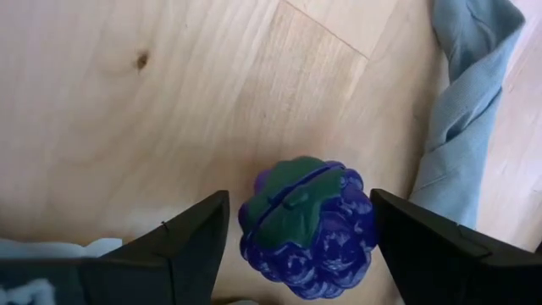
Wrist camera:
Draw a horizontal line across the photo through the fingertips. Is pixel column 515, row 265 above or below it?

Below.

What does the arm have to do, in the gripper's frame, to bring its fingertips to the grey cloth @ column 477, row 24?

Right 3.1 inches, then up 2.6 inches, then forward 1.4 inches.

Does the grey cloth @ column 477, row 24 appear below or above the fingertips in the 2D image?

Above.

